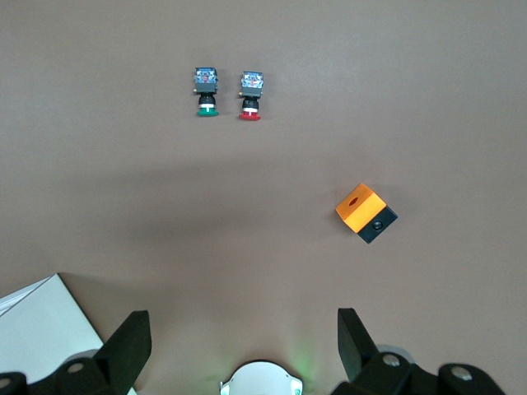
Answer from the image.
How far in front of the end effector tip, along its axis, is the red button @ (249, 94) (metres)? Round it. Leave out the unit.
0.40

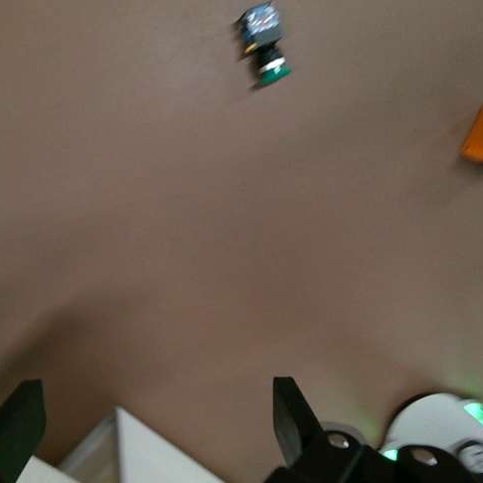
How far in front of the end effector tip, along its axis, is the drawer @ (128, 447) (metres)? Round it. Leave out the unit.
0.27

